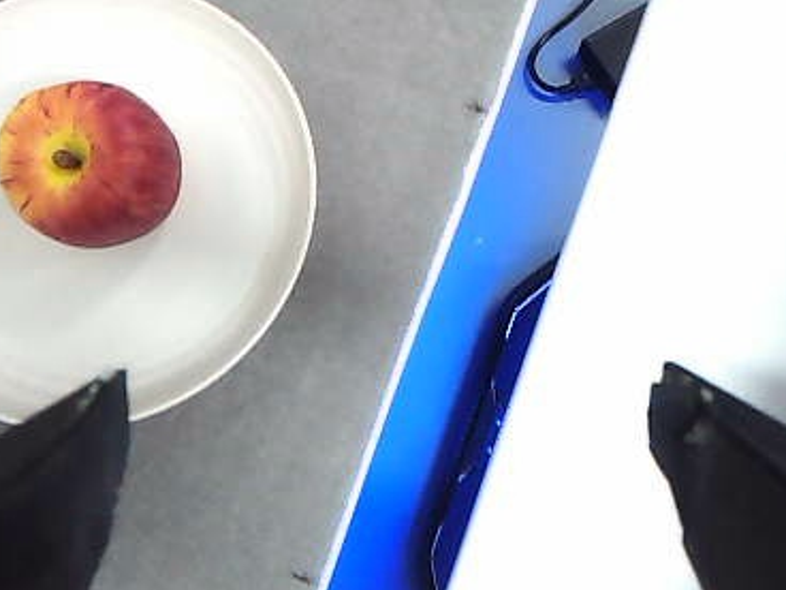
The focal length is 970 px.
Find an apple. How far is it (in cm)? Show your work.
Position in the image: (88, 159)
Opposite edges: (88, 82), (88, 246)
Apparent size = 246 - 82 = 164 px
Physical size ≈ 6.8 cm
Depth = focal length × physical size / apparent size = 970 × 6.8 / 164 = 40.2 cm
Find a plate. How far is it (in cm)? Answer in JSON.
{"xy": [7, 317], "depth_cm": 42.7}
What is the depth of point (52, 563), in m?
0.106
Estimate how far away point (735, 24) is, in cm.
44.9
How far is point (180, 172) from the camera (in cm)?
42.9
